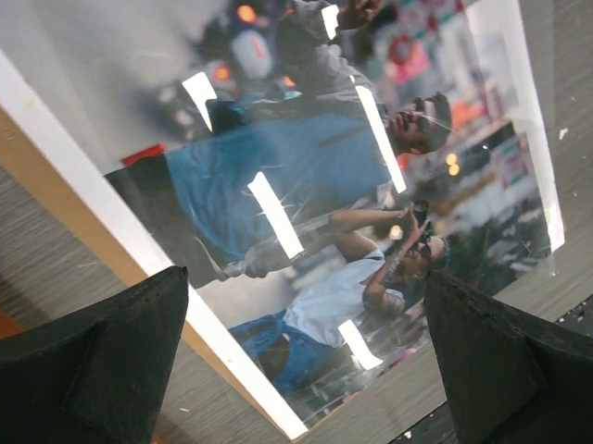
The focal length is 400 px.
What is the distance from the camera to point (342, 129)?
25.6 cm

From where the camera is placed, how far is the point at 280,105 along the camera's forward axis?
9.43 inches

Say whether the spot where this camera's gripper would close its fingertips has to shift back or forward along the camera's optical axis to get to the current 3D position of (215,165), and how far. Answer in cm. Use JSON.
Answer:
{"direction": "forward", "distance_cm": 9.0}

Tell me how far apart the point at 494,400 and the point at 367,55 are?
0.695 ft

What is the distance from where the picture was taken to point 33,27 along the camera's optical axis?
19.2cm

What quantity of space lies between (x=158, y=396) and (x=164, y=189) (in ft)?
0.452

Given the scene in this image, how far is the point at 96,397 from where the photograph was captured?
8.7cm

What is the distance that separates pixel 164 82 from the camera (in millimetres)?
216

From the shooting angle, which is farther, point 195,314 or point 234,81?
point 195,314

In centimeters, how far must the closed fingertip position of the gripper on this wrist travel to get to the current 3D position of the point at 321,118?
13.1

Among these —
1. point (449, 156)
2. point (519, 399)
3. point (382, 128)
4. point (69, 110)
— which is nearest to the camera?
point (519, 399)

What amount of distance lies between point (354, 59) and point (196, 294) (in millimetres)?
178

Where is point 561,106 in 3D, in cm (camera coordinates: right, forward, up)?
(21.1, 30.8, 9.2)

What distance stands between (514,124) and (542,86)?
36 mm

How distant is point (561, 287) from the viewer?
0.380 metres

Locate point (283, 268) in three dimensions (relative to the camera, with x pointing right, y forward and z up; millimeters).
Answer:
(-9, 275, -32)

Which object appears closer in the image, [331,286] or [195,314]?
[195,314]

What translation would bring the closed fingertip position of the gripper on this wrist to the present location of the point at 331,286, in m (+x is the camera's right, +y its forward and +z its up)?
(0.023, 0.143, -0.028)

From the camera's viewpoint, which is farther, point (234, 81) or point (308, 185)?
point (308, 185)

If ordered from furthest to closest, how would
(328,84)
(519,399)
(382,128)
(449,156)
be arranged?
(449,156), (382,128), (328,84), (519,399)

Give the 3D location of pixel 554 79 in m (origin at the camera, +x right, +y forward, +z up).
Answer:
(0.198, 0.298, 0.110)

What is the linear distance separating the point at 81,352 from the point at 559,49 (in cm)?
35.3

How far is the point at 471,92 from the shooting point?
27.5 cm

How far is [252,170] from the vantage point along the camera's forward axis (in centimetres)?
24.7

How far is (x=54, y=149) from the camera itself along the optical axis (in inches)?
8.29

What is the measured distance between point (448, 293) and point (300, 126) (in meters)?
0.158

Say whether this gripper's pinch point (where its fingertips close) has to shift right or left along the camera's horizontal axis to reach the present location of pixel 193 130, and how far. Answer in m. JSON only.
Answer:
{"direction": "left", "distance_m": 0.061}
